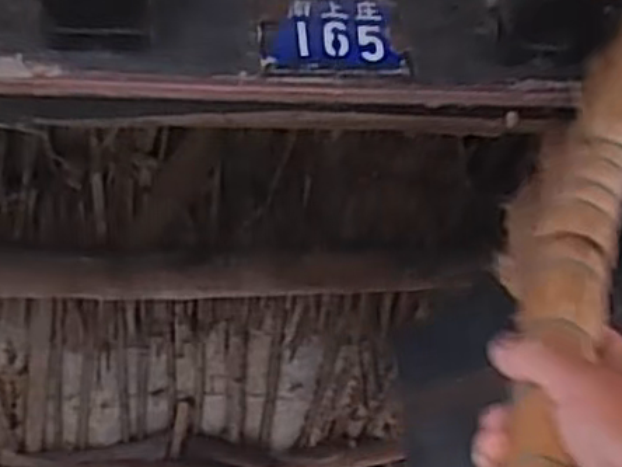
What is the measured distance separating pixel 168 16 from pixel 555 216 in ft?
1.014

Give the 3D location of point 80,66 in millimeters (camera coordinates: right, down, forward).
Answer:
(-156, -113, 619)

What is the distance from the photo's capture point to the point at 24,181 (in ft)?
4.934

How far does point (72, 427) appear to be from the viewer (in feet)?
7.149

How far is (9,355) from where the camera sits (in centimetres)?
186.6

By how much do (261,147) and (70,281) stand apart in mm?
425

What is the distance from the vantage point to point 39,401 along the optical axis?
2.066 metres

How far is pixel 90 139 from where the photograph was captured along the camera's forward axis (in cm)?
146.7

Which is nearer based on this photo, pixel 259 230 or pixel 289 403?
pixel 259 230

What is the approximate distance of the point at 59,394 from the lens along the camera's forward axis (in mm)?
2050

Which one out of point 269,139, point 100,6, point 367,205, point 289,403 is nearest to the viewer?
point 100,6

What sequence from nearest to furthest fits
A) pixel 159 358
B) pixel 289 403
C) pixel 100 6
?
pixel 100 6 → pixel 159 358 → pixel 289 403

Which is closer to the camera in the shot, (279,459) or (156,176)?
(156,176)

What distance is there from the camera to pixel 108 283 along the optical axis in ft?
5.369

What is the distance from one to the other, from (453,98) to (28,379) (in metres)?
1.552

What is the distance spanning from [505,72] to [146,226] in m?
1.077

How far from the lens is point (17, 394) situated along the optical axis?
6.637ft

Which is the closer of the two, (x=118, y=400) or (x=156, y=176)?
(x=156, y=176)

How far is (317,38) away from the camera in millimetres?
655

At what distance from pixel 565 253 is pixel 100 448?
2.029m

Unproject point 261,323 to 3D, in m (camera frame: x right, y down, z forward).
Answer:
(-0.106, 0.190, 1.909)

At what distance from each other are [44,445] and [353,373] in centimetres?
79.0

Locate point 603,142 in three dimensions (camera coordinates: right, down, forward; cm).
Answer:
(16.9, -5.3, 52.7)
